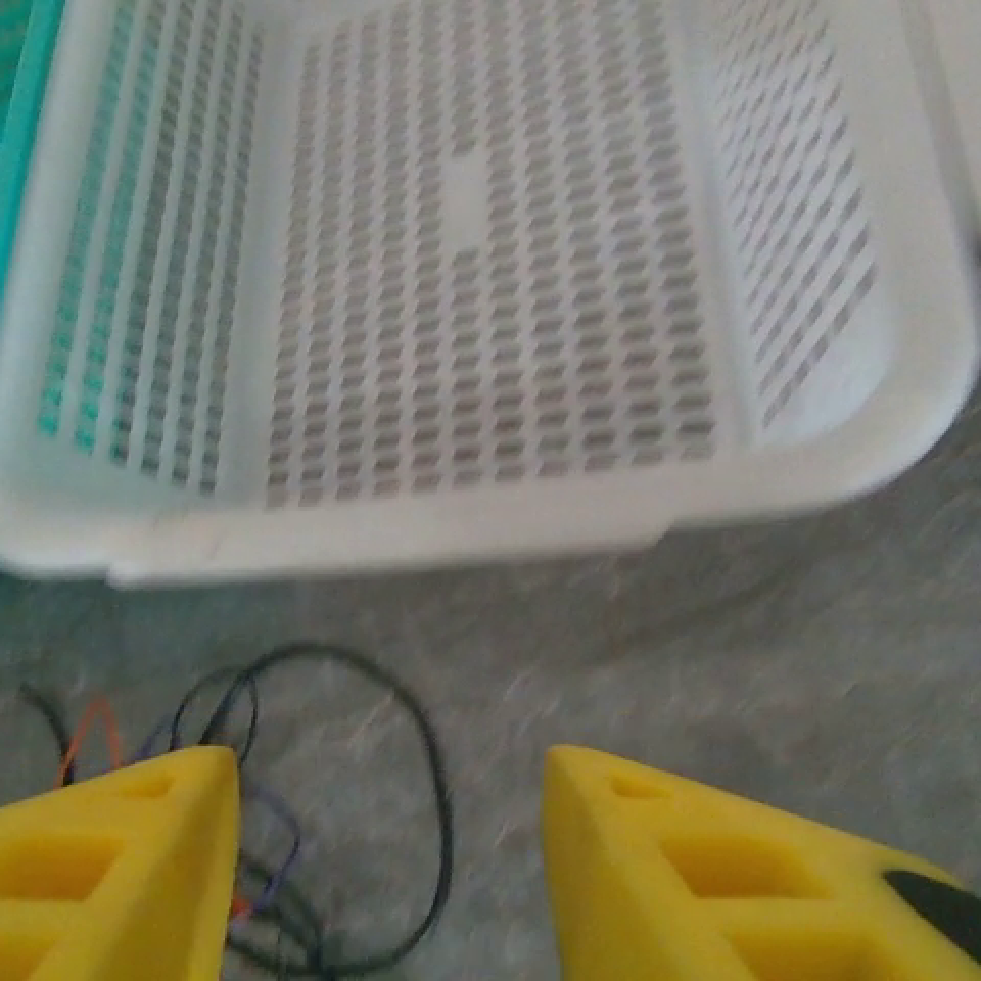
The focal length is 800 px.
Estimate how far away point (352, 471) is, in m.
0.312
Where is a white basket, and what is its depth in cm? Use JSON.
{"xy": [395, 281], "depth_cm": 33.2}
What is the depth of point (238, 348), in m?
0.340
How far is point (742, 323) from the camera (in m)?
0.263
